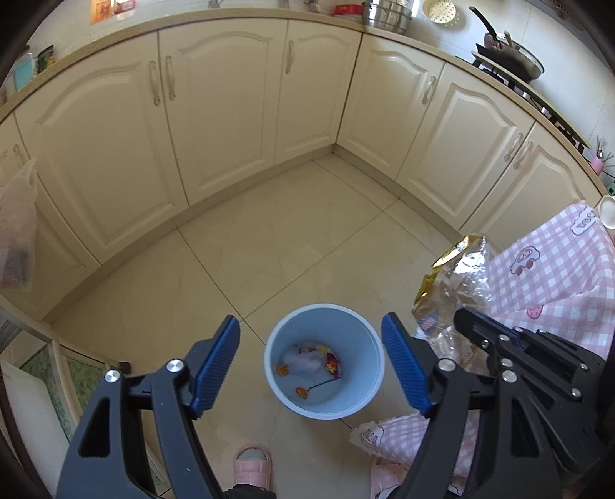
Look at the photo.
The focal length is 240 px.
depth to point (477, 129): 65.1 centimetres
lens-to-blue bin seen at (324, 361) distance: 66.8 centimetres
point (281, 407) depth (from camera): 58.8 centimetres
less depth (point (376, 335) vs point (467, 89)): point (376, 335)
